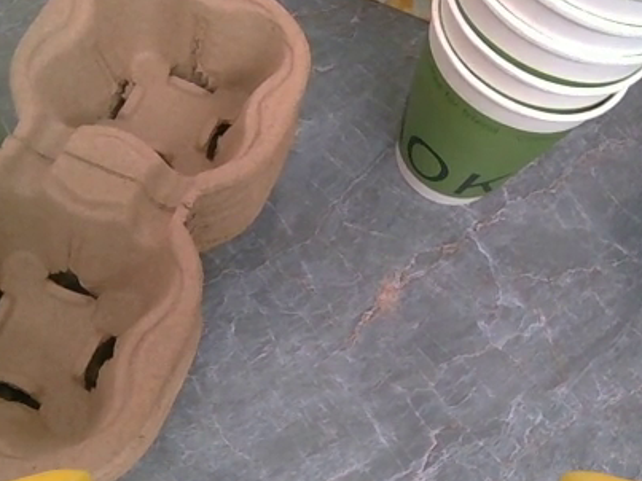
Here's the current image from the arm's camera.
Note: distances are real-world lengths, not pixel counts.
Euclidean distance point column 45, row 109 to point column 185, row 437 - 15 cm
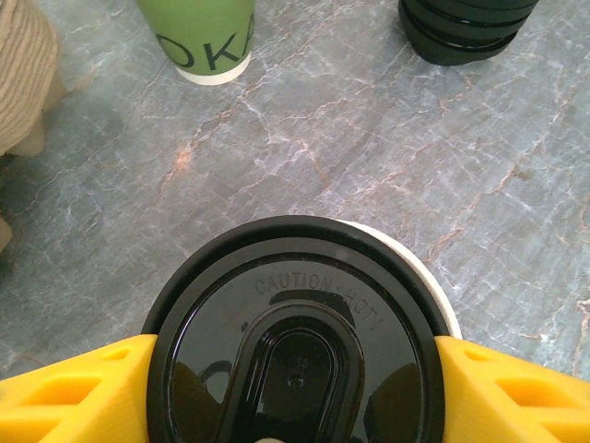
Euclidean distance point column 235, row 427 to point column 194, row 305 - 3 cm
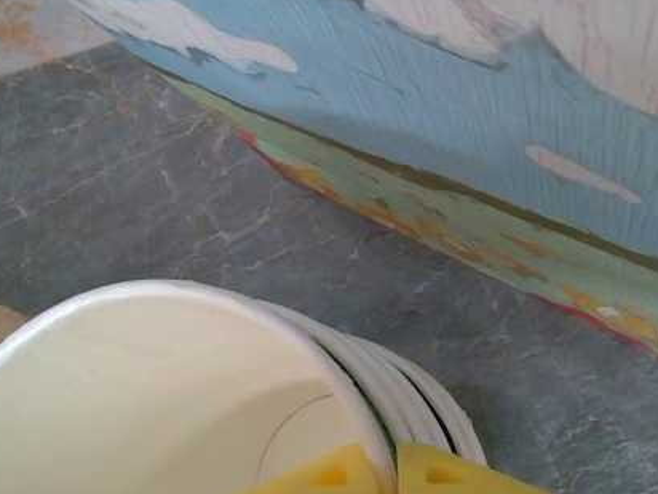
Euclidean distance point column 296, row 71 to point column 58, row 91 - 33 cm
